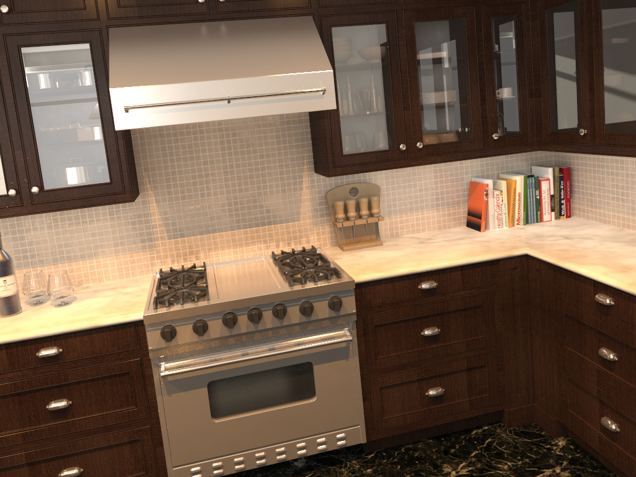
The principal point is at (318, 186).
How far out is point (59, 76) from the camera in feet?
7.95

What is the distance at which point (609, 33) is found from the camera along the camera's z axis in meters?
2.42

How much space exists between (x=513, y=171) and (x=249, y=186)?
1.59 metres

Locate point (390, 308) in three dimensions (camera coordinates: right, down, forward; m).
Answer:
(0.34, 0.57, 2.57)

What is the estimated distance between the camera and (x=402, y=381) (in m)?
2.62

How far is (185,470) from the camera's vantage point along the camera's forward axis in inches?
94.7

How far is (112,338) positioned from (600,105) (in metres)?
2.39

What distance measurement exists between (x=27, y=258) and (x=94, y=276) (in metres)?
0.33

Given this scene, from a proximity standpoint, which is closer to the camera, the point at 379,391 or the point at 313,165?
the point at 379,391

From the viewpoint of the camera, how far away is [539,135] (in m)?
2.99

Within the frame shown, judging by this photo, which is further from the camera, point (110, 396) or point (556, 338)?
point (556, 338)

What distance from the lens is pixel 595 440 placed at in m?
2.38

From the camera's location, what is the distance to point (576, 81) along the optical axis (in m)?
2.66

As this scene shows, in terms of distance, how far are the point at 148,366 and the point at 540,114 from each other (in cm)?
233

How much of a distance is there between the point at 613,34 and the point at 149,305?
2.34 metres

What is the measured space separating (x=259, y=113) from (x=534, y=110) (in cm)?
156

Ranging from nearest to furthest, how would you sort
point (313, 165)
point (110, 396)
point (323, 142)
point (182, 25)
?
point (110, 396) < point (182, 25) < point (323, 142) < point (313, 165)

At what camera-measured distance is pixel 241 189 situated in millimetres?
2951

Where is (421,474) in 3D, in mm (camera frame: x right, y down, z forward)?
(468, 1305, 2483)

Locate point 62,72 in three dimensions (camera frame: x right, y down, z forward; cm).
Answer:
(-113, -51, 242)

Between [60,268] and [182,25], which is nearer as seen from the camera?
[182,25]

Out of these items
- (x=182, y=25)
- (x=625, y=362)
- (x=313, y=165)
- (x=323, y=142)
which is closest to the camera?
(x=625, y=362)

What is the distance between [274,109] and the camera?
235 cm
